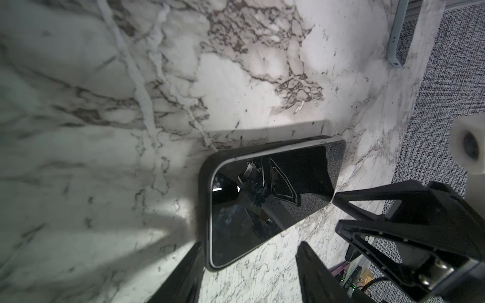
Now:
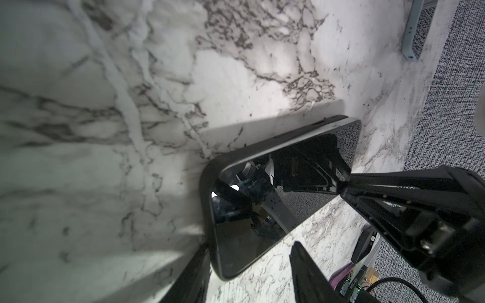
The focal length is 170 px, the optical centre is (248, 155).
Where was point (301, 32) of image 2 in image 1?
[290, 40]
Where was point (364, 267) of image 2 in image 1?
[359, 267]
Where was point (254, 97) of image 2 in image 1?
[249, 94]
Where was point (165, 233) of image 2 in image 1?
[170, 211]
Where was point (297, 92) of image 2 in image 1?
[288, 92]
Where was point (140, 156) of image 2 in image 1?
[152, 140]
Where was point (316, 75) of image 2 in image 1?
[305, 77]
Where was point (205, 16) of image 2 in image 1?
[208, 26]
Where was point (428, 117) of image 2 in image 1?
[418, 121]
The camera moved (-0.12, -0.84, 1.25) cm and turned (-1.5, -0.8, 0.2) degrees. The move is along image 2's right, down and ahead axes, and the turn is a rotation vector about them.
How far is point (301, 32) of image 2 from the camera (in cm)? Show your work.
Same point in image 1: (290, 40)
Lens distortion: small, but non-square pixels can throw off triangulation
Depth by eye ~ 10.2 cm
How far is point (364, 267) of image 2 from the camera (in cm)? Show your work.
Same point in image 1: (359, 267)
Lens distortion: small, but non-square pixels can throw off triangulation
Depth by eye ~ 49.4 cm
